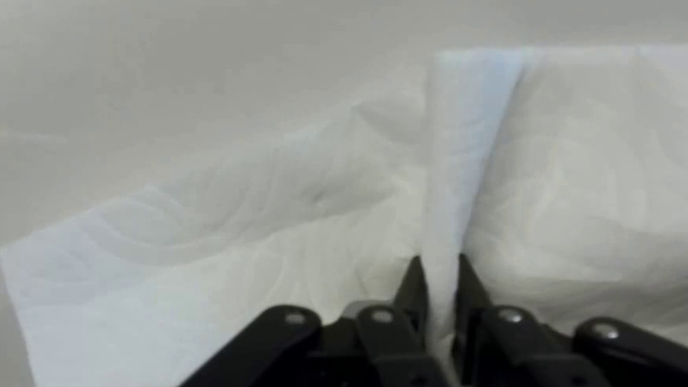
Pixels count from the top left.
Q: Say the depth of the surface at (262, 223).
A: Close to 17.2 centimeters.
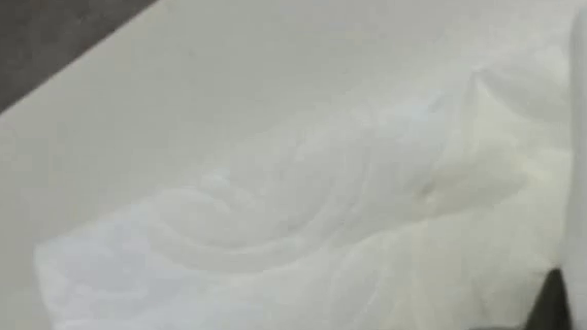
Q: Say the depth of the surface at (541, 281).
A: Close to 16.1 centimeters.
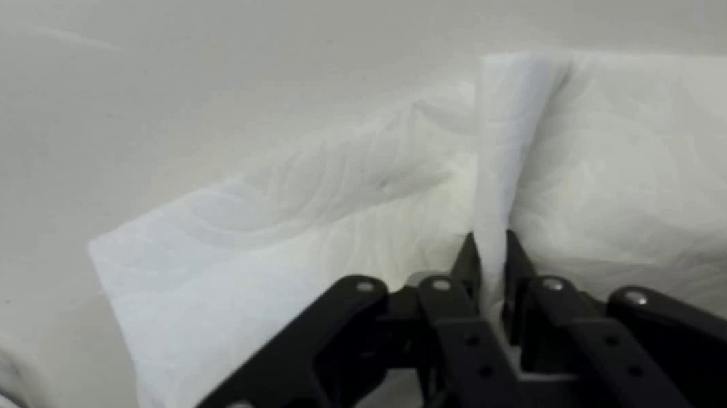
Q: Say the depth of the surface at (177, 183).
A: Close to 17.9 centimeters.
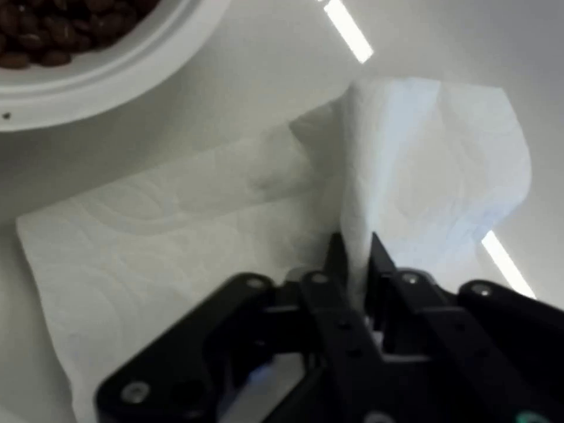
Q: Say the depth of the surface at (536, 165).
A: Close to 25.4 centimeters.
